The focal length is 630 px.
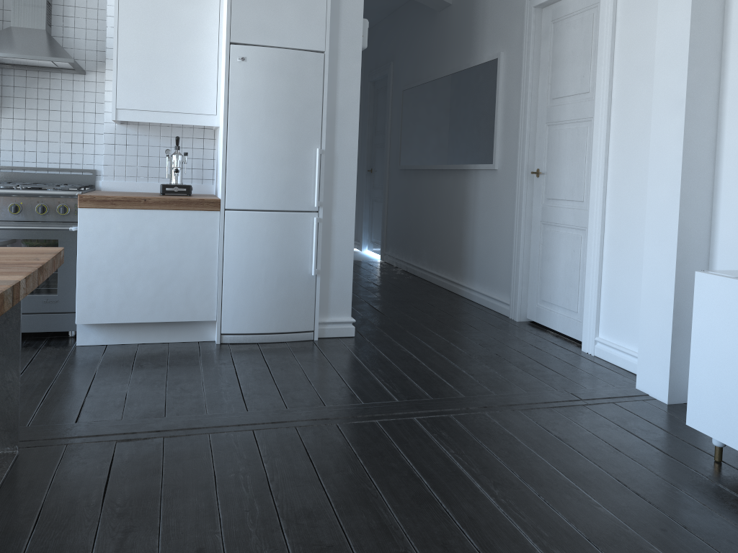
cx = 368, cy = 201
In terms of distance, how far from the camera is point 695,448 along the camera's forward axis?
2574mm

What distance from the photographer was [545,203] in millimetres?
4617

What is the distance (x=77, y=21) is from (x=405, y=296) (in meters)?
3.36

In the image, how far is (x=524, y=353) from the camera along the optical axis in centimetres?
389

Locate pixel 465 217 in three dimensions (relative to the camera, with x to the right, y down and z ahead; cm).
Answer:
(88, 15, 574)

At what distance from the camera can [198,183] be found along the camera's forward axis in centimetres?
443

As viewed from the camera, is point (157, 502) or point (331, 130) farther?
point (331, 130)

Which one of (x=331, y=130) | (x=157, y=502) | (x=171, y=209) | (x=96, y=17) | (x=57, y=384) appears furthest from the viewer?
(x=96, y=17)

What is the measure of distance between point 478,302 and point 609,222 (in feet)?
5.91

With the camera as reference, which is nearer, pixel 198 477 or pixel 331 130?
pixel 198 477

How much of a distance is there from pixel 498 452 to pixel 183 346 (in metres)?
2.05

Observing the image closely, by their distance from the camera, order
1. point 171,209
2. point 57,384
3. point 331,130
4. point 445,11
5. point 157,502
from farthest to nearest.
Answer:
point 445,11, point 331,130, point 171,209, point 57,384, point 157,502

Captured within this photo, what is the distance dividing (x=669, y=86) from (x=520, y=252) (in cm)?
192

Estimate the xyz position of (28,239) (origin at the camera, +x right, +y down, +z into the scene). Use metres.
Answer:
(-1.97, 0.22, 3.68)

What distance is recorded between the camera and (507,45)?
5096 mm

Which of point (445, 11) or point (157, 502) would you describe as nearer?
point (157, 502)

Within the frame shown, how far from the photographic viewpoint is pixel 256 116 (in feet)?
12.5

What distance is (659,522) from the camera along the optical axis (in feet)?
6.55

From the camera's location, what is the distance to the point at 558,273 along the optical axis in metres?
4.43

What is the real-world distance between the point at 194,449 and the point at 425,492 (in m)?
0.88

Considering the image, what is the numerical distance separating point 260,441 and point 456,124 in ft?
13.2

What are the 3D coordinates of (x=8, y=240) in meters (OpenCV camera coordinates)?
(-2.07, 0.23, 3.65)

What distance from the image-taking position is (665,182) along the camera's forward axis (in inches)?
124
